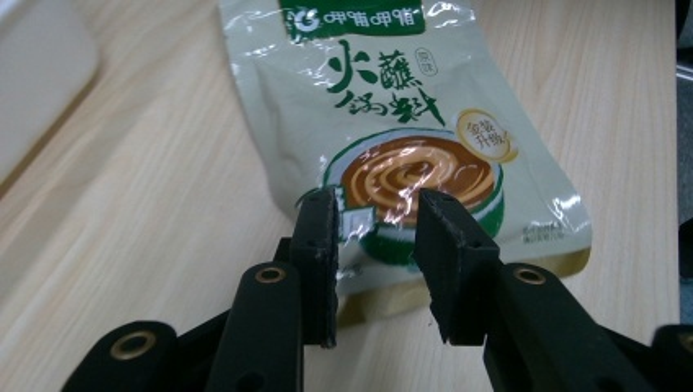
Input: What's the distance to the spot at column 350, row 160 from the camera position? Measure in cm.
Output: 13.4 centimeters
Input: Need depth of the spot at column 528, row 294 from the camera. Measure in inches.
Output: 2.5 inches
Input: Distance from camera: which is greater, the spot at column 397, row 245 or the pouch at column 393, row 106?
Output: the pouch at column 393, row 106
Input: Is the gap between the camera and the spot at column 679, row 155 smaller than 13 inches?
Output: yes
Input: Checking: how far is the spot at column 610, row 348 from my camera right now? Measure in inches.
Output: 2.0 inches
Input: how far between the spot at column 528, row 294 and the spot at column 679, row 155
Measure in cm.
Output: 16.9 centimeters
